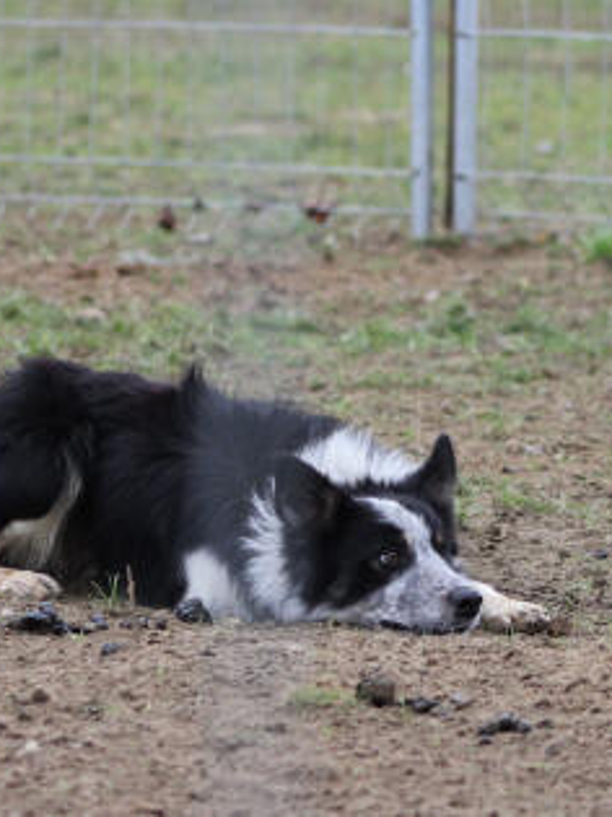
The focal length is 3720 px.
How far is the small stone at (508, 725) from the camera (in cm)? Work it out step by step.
Edge pixels: (476, 731), (532, 725)
True size ≈ 11.4 cm
Size in the image = √((532 - 476)² + (731 - 725)²) = 56 px
Depth = focal length × true size / size in the image = 3720 × 11.4 / 56 = 757.3 cm
